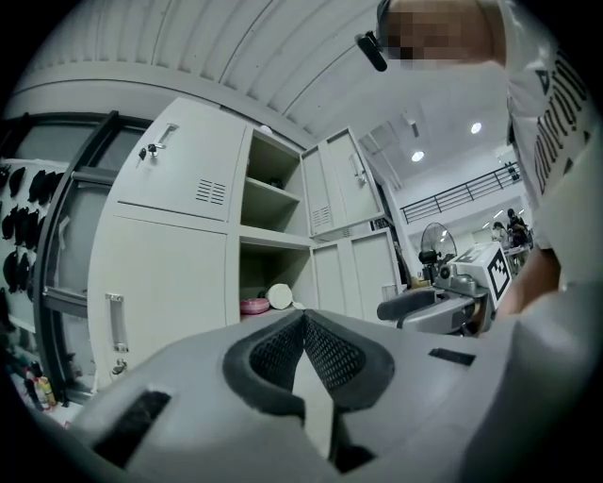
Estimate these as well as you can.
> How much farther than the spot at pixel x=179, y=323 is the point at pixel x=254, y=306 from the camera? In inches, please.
About 7.9 inches.
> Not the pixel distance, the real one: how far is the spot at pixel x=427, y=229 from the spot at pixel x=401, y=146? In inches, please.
About 125.9 inches.
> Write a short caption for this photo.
A wide-angle view past a gripper towards a pale metal locker cabinet, with a person leaning in at the right.
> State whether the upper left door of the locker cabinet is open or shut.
Shut
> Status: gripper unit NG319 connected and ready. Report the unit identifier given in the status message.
The unit identifier is NG319.
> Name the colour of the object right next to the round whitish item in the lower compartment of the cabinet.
Pink
